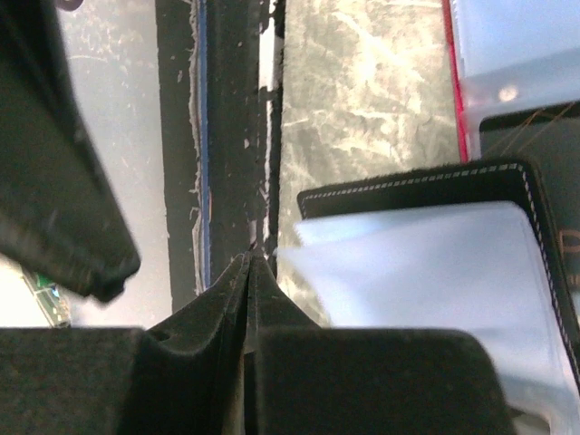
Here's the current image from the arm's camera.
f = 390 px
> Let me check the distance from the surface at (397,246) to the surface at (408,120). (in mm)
49 millimeters
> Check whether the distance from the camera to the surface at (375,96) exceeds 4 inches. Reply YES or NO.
YES
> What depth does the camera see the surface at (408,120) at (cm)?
15.5 centimeters
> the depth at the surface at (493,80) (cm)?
12.8 centimeters
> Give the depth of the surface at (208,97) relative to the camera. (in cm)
24.4 centimeters
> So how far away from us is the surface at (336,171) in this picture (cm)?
18.4 centimeters
